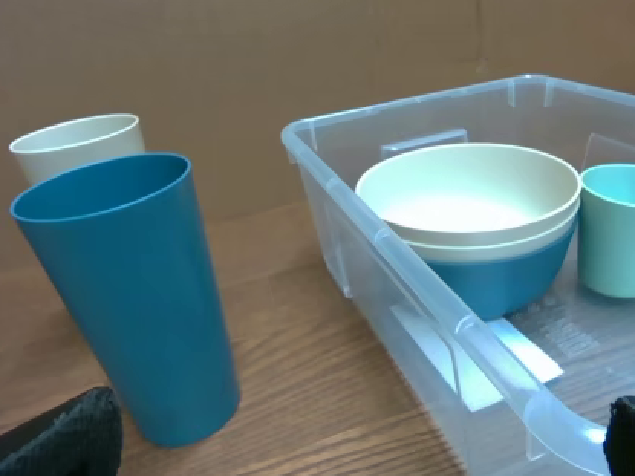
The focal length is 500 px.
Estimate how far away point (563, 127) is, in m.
0.477
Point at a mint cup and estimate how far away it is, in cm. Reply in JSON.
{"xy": [621, 257], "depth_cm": 35.5}
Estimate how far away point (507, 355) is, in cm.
16.7
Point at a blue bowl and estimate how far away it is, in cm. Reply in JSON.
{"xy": [496, 286], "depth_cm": 34.0}
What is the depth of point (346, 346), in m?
0.380
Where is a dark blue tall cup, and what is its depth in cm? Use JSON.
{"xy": [109, 219], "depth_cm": 22.9}
